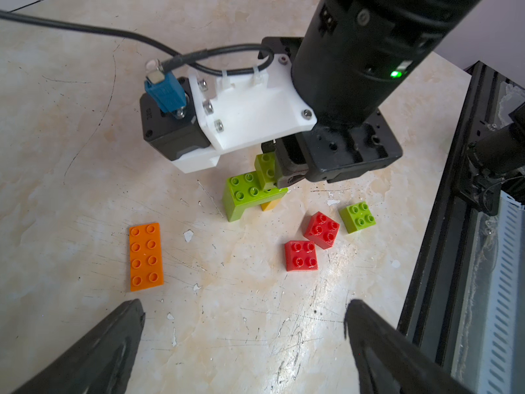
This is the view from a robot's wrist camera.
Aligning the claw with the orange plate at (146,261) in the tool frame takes 10.0 cm to the left and 8.4 cm down.
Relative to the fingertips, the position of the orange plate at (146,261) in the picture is higher.
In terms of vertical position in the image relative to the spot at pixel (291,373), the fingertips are further up.
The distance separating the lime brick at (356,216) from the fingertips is 25.0 cm.
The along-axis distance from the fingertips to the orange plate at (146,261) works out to 11.5 cm.
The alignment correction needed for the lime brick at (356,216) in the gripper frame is 15.4 cm to the right and 7.5 cm down.
